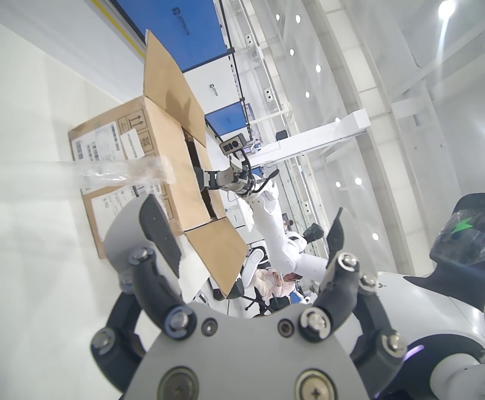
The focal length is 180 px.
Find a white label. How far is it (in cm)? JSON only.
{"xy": [130, 139], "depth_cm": 27.3}
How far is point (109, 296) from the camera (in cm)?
28.8
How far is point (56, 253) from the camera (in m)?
0.234
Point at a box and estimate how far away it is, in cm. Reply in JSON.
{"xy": [164, 121], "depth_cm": 31.9}
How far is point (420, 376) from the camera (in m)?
0.272
